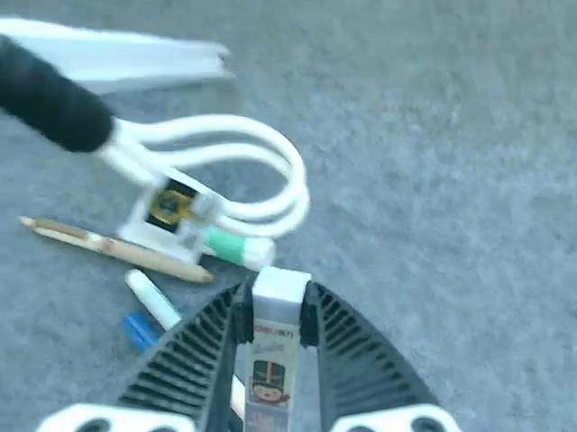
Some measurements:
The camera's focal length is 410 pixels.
Given the strap at (244, 172) and the small white eraser at (272, 346), return the one closer to the camera.
small white eraser

Tell me how far into the scene the surface at (294, 284) sits, measured from the camera. (in centimeters) Just the number.
12.7

Let me know the depth of the surface at (508, 327). (in centimeters) Just the number.
21.2

By how much does the camera's distance to the surface at (308, 77) exceed its distance to the surface at (509, 272)? (in centimeters) Just the number.
5.9

